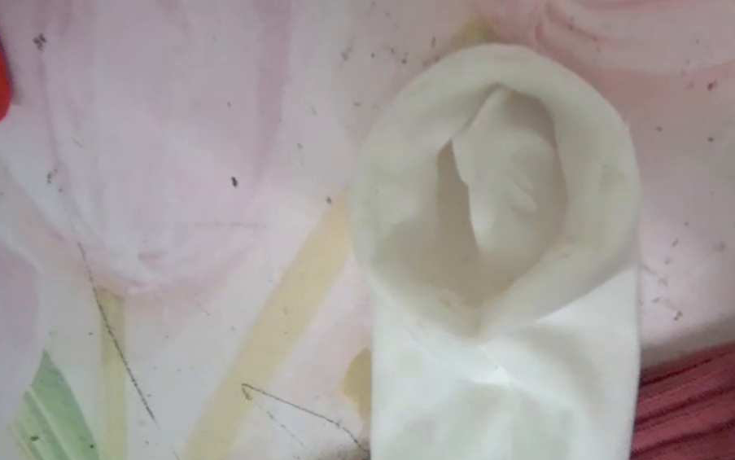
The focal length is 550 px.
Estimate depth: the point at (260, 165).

15.0 cm

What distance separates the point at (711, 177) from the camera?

11.3 cm

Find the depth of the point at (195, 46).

14.8 cm

